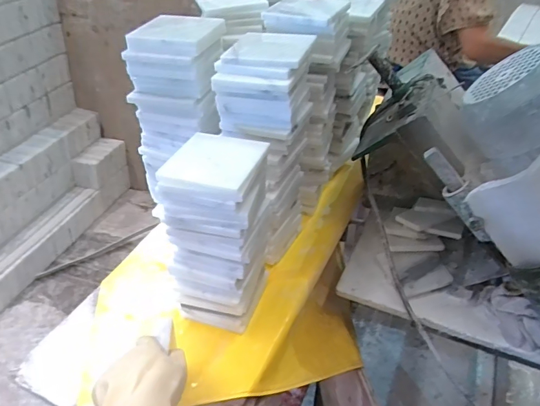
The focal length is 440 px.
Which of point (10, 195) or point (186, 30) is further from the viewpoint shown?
point (10, 195)

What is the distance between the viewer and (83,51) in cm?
161.6

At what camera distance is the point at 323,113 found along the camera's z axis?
688 millimetres

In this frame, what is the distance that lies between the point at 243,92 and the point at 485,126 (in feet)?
1.04

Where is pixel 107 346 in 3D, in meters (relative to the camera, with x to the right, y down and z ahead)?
(-0.236, 0.209, 0.634)

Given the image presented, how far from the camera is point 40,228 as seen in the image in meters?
1.47

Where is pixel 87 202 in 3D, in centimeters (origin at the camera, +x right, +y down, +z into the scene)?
(-67.0, -0.1, 160.2)

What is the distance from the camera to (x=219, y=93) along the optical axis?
1.825 ft

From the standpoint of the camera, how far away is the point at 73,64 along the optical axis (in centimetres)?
163.5

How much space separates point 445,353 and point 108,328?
3.508 ft

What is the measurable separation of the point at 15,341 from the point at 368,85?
3.882 feet

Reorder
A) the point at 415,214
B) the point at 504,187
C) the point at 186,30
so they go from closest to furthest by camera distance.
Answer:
the point at 504,187
the point at 186,30
the point at 415,214

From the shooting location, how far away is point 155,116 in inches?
24.49

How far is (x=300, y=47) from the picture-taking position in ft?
1.81

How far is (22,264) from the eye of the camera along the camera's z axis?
54.22 inches

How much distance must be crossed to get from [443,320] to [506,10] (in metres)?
2.20

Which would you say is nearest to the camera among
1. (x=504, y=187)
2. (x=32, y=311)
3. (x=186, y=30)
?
(x=504, y=187)

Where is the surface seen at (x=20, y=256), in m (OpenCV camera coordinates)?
(-0.791, 0.169, 1.383)

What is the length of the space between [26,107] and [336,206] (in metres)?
1.22

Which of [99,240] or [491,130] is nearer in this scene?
[491,130]

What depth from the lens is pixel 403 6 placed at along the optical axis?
139.3 cm

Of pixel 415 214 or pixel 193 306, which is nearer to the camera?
pixel 193 306

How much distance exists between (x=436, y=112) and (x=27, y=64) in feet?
4.62
